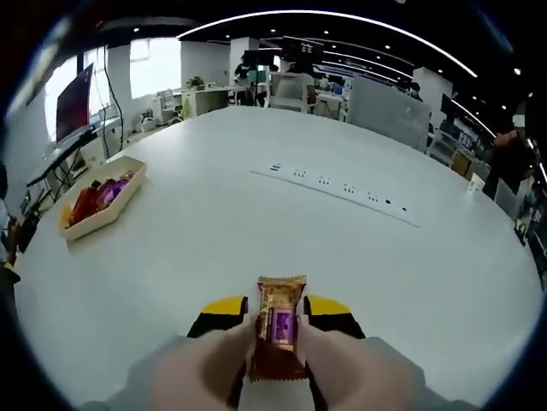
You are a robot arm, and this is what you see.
Give me the depth of the surface at x=319, y=209. (in centimetres) Just the number.
23.1
Give me the depth of the purple label @ x=280, y=332. (in centimetres) Just the number.
8.7
Give me the depth of the surface at x=326, y=66. (in centimetres) Just the number.
432.1
Give me the depth of the surface at x=255, y=236. (in centimetres) Just the number.
18.9
Give me the depth of the surface at x=186, y=233. (in centimetres) Just the number.
18.2
Give me the depth of the surface at x=247, y=139. (in centimetres) Just the number.
41.4
